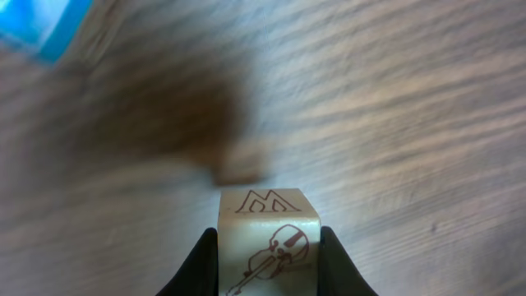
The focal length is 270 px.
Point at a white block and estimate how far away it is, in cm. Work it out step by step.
Position in the image: (269, 219)
Endpoints: (218, 242), (318, 242)
Size in the image = 318 - 218 = 100 px
Actual size: about 3.0 cm
Depth = focal length * actual size / size in the image = 270 * 3.0 / 100 = 8.1 cm
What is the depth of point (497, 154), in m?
0.151
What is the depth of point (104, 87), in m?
0.102
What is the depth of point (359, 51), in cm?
11.7
